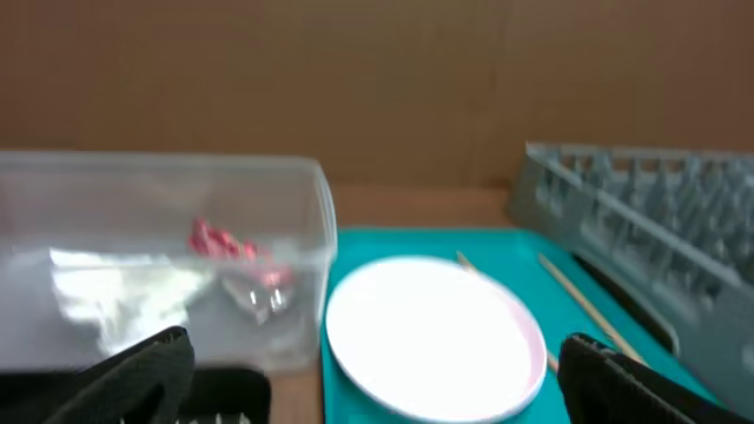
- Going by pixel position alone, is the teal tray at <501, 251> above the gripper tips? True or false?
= True
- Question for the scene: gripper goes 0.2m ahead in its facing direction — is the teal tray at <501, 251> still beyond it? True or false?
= True
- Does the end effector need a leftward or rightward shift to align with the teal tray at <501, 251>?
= right
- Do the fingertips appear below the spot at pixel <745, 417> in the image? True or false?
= False
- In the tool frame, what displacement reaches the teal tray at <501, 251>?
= 0.155m to the right, 0.185m down and 0.345m forward
